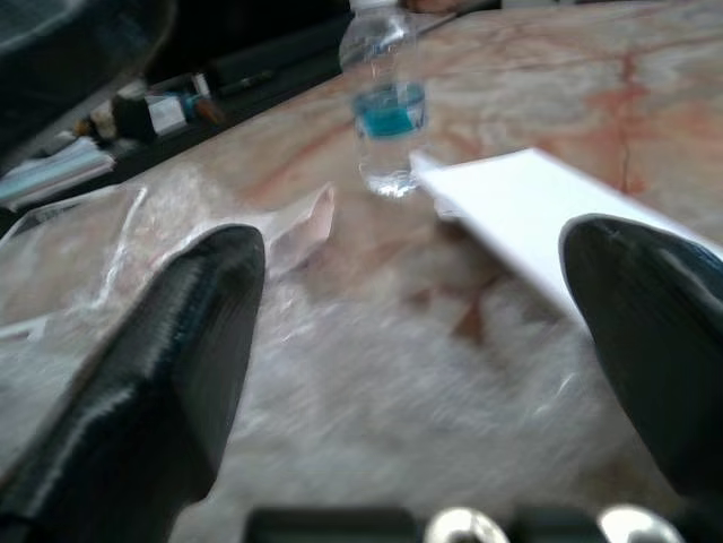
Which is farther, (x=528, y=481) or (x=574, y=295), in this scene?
(x=528, y=481)

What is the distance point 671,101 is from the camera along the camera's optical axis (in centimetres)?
37.2

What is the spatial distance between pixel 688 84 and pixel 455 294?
1.113ft

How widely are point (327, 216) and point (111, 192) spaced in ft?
0.85

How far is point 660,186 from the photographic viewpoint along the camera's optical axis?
0.898 ft

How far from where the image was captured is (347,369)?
0.644 ft

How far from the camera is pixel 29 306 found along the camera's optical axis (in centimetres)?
29.0

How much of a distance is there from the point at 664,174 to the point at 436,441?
0.774ft

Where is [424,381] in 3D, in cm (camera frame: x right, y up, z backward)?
(2.5, -4.5, -18.1)

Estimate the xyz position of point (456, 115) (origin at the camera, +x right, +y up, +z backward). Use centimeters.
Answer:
(9.2, 14.5, -43.8)

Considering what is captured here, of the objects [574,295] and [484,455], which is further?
[484,455]

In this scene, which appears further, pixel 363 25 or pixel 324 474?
pixel 363 25

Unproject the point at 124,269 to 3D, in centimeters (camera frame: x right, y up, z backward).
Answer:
(-15.8, -0.1, -30.6)

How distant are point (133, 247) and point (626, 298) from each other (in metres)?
0.33

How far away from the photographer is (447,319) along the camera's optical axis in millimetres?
209

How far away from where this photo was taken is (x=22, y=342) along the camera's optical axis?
0.26 metres

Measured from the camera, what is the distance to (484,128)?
0.40 metres

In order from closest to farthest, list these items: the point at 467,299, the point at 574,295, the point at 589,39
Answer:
1. the point at 574,295
2. the point at 467,299
3. the point at 589,39

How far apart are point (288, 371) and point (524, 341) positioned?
0.330 ft

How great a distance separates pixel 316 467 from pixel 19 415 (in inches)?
5.92

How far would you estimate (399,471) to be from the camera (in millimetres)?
156

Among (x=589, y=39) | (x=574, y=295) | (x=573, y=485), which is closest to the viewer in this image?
(x=574, y=295)

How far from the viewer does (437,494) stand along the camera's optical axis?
5.79 inches
